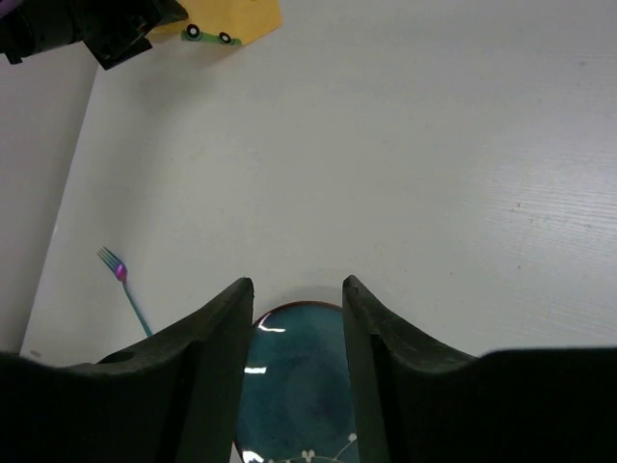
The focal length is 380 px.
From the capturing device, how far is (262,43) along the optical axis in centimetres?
52.4

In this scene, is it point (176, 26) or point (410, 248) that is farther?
point (176, 26)

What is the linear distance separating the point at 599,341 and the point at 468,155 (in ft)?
0.653

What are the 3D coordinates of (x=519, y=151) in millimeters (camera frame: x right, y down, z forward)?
(200, -79, 362)

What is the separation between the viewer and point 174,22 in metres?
0.483

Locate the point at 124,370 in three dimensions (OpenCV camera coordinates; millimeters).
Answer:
(-30, 22, 62)

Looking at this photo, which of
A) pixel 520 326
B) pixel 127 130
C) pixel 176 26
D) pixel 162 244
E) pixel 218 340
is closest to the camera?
pixel 218 340

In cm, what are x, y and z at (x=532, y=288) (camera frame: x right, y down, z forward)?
(20.1, 4.9, 34.1)

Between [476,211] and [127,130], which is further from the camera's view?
[127,130]

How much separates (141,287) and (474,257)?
45.9 cm

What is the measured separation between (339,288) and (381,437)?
0.361 meters

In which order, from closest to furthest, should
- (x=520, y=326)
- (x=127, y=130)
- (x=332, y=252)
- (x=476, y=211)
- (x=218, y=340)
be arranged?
(x=218, y=340) → (x=520, y=326) → (x=476, y=211) → (x=332, y=252) → (x=127, y=130)

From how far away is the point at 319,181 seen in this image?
45.3cm

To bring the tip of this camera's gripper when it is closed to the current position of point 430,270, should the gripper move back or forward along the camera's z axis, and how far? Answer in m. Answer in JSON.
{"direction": "forward", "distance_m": 0.234}

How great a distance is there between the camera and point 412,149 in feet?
1.341

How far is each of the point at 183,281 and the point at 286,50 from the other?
0.342m

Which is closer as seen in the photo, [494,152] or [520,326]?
[520,326]

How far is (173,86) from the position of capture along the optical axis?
1.952 feet

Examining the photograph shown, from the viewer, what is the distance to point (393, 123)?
16.61 inches

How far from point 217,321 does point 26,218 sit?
0.729 meters

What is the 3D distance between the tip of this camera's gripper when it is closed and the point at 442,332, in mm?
270

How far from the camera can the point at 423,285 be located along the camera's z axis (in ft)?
1.260

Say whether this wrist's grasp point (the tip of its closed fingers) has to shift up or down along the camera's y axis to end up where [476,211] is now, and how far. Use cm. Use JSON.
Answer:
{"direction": "up", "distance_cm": 4.1}

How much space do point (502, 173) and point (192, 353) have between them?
0.366 m

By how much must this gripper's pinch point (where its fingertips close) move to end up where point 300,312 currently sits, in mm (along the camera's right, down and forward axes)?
(-6, 66, 272)

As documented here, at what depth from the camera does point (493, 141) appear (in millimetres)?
373

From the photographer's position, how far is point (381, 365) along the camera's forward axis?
7.1 cm
